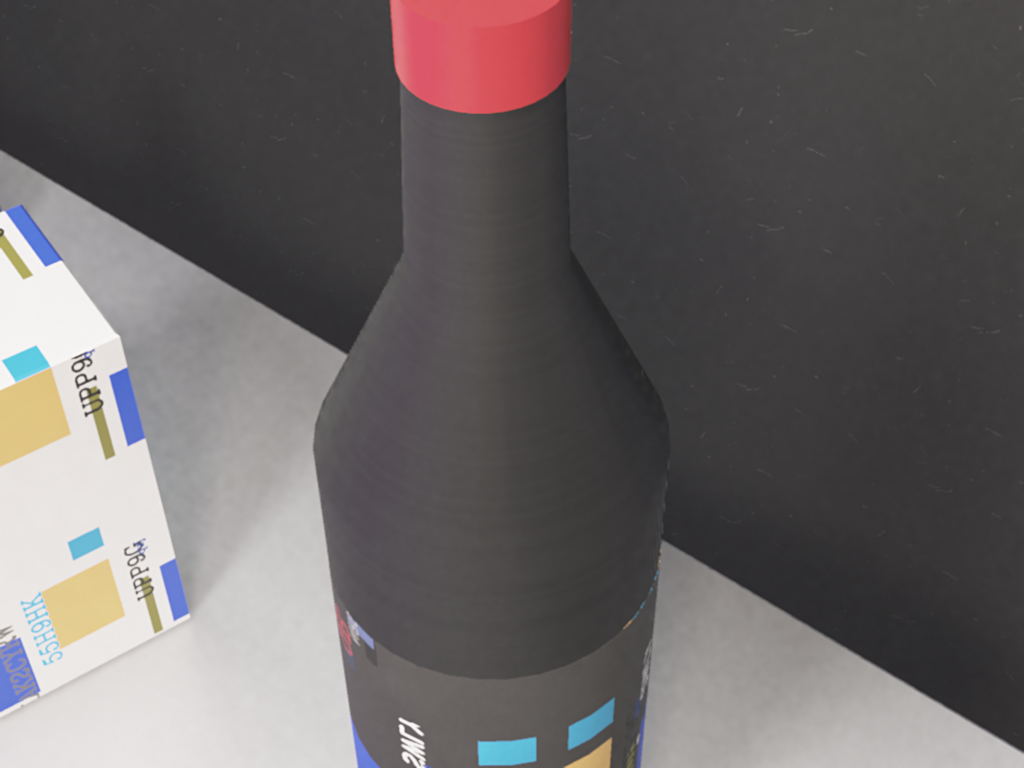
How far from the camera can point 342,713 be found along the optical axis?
533 millimetres

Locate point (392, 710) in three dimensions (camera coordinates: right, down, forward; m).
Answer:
(-0.027, 0.074, 0.388)

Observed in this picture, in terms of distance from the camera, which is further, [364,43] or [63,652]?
[364,43]

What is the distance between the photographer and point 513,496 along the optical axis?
331 mm

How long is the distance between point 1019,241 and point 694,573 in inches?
6.19

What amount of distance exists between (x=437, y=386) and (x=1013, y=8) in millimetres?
287

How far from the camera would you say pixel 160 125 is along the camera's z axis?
35.16 inches

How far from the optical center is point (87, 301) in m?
0.468

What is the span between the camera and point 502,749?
0.386 metres

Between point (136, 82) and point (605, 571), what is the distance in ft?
1.985

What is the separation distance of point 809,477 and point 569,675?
0.375 m

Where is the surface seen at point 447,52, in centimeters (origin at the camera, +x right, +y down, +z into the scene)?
(-1.0, -5.3, 27.4)

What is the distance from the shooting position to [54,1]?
2.905 ft

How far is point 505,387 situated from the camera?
1.055 ft

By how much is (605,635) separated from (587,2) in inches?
13.21

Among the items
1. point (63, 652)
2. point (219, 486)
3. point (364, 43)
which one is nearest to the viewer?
point (63, 652)

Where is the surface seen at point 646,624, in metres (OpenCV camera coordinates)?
(0.030, 0.055, 0.388)

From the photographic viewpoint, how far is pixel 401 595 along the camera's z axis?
13.80 inches

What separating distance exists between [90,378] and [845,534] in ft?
1.244

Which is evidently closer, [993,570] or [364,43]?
[993,570]

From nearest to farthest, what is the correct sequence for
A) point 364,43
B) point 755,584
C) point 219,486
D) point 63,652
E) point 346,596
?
point 346,596 < point 63,652 < point 219,486 < point 364,43 < point 755,584

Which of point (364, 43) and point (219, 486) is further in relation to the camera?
point (364, 43)

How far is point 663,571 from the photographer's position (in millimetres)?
569
